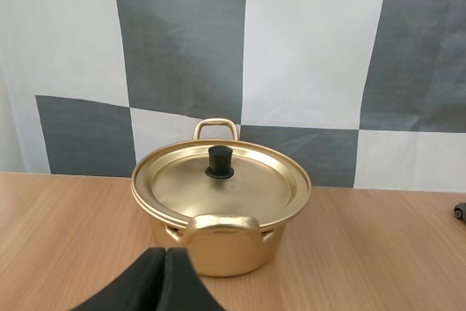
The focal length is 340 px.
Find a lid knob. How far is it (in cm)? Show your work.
Location: (219, 168)
Endpoints: (219, 145), (219, 178)
Size in pixels = 178 − 145 = 33 px
Real size ≈ 3.1 cm
Depth = focal length × real size ÷ size in pixels = 340 × 3.1 ÷ 33 = 31.9 cm
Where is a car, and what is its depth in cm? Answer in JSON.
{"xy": [465, 211], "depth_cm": 38.9}
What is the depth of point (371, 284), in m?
0.308
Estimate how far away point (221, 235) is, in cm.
27.0
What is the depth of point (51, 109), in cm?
51.5
